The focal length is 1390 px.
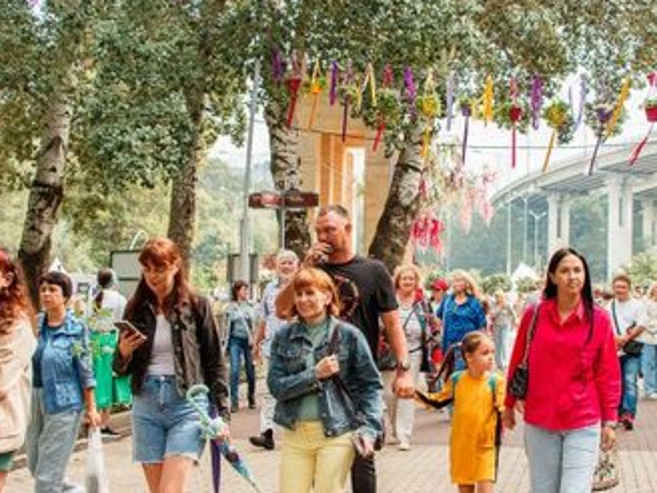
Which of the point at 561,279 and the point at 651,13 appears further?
the point at 651,13

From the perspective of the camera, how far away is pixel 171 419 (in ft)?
23.0

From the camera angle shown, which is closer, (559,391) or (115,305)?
(559,391)

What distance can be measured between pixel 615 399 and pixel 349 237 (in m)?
1.92

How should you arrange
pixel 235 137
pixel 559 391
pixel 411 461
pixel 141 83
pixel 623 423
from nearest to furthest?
1. pixel 559 391
2. pixel 411 461
3. pixel 623 423
4. pixel 141 83
5. pixel 235 137

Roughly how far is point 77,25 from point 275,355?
15.5 m

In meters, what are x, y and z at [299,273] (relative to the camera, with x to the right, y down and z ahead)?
(-0.15, 0.14, 7.14)

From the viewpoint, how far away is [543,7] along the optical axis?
30700 millimetres

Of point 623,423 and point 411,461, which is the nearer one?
point 411,461

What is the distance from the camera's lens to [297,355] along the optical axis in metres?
7.03

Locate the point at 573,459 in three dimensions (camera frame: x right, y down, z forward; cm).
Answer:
(122, 106, 684)

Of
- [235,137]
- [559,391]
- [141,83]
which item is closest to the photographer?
[559,391]

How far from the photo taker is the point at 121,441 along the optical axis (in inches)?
600

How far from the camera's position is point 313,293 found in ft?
23.3

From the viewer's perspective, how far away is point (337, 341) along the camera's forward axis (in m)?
7.07

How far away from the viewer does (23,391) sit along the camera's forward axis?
22.5ft

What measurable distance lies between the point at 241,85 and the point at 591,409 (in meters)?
18.2

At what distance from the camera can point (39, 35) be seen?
22.7 metres

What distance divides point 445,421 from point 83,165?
1480 cm

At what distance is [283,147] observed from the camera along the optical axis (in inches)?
1018

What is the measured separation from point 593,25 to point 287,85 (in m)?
9.96

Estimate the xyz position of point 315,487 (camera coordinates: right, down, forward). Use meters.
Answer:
(-0.06, 1.19, 6.85)

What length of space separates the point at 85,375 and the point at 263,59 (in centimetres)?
1452
